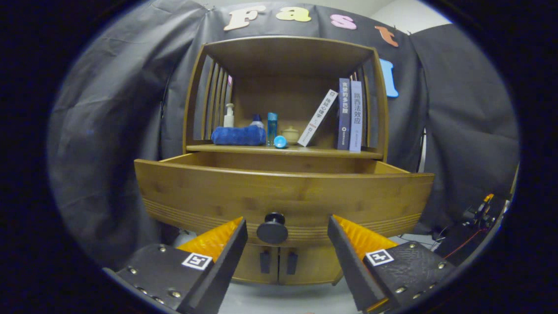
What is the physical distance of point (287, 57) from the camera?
0.51m

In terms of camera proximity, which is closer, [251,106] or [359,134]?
[359,134]

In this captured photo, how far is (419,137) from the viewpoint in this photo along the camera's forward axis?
814 millimetres

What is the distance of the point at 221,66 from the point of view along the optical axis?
550 millimetres

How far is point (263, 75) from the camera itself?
2.240ft

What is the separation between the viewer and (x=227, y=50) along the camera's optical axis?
431 millimetres

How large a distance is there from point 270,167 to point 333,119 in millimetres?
434

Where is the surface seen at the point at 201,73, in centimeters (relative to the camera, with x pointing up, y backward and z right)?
(31.2, -42.0, -26.0)

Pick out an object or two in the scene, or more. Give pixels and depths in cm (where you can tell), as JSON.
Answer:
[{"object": "drawer", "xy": [283, 192]}, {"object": "worktop", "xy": [283, 149], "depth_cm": 40.6}]

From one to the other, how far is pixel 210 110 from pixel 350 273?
2.120ft

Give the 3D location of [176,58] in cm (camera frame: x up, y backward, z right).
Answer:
(66.8, -63.5, -62.2)

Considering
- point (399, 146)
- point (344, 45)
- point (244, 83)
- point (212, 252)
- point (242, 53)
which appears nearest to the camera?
point (212, 252)

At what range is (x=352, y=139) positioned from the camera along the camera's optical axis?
1.502 ft

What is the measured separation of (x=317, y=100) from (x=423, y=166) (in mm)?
991

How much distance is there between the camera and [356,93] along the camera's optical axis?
43.5 cm

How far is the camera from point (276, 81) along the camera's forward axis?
2.332 feet

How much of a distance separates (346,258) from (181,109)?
0.89m

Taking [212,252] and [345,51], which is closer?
[212,252]
